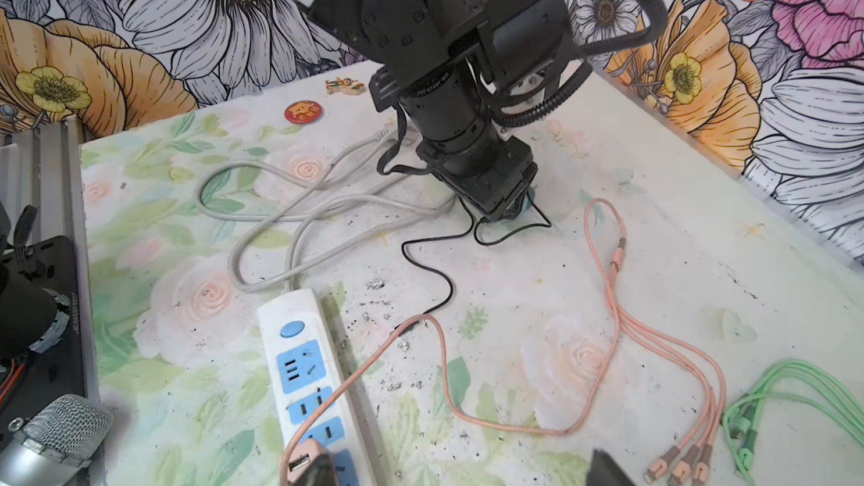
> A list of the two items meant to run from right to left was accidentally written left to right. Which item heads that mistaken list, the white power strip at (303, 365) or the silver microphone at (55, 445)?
The silver microphone
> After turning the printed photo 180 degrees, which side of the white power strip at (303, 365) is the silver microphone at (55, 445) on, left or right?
Right
